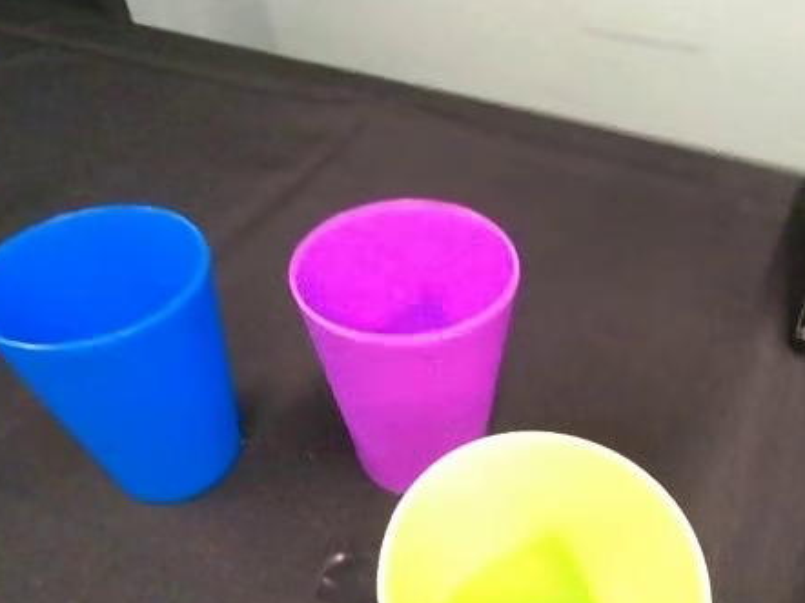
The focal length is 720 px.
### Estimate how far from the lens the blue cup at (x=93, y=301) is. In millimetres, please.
229

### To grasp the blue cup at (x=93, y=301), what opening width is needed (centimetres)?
6.1

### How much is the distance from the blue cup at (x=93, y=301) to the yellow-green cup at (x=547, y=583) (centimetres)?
16.9

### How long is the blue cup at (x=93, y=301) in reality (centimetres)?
9.2

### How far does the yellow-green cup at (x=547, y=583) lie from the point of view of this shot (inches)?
6.9

